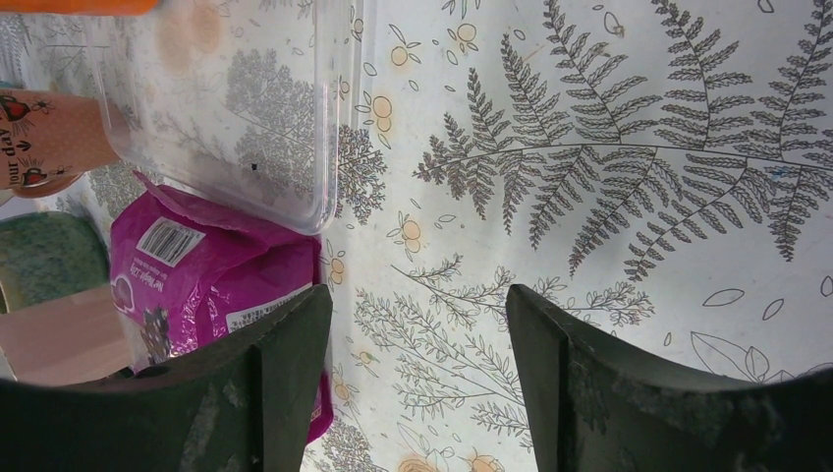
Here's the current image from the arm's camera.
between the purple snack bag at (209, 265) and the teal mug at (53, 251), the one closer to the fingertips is the purple snack bag.
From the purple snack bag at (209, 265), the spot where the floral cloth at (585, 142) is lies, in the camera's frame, 16.3 cm right, 4.8 cm up and 5.3 cm back.
